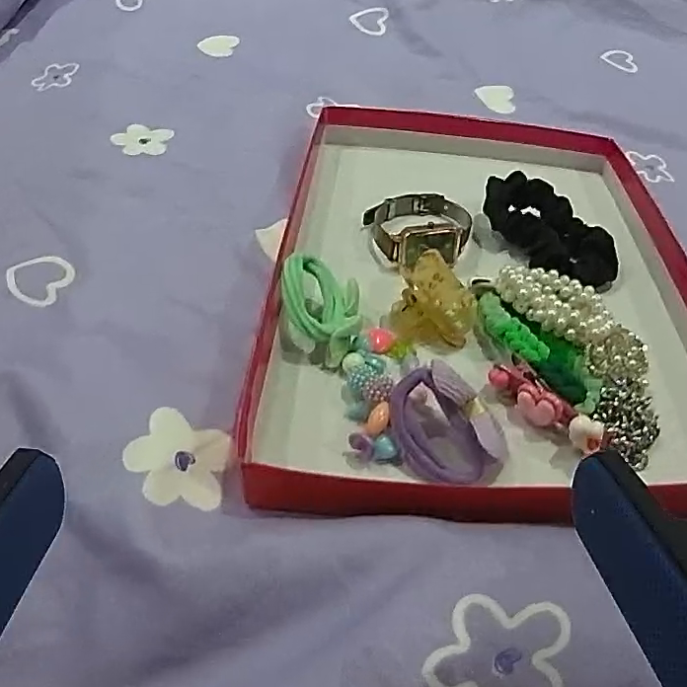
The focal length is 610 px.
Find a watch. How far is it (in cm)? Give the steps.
Location: (446, 236)
Edge pixels: (371, 234), (470, 228)
Size in pixels = √((470 - 371)² + (234 - 228)²) = 99 px
Physical size ≈ 5.3 cm
Depth = focal length · physical size / size in pixels = 610 · 5.3 / 99 = 32.7 cm
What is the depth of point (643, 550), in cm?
7.8
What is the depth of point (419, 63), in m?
0.504
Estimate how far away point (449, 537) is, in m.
0.178
